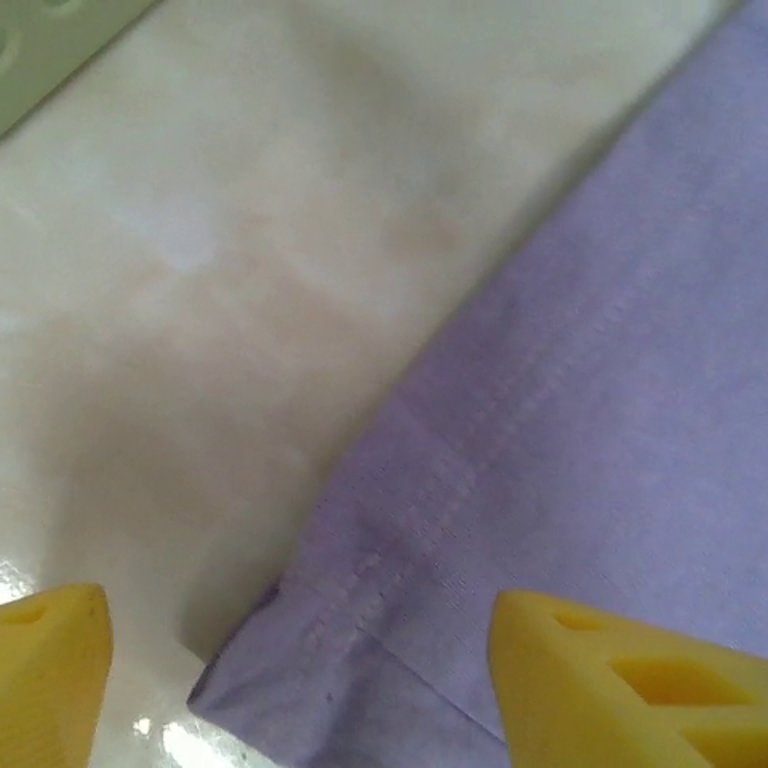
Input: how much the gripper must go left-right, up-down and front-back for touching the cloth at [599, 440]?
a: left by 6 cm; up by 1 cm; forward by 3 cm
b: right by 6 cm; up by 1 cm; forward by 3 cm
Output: b
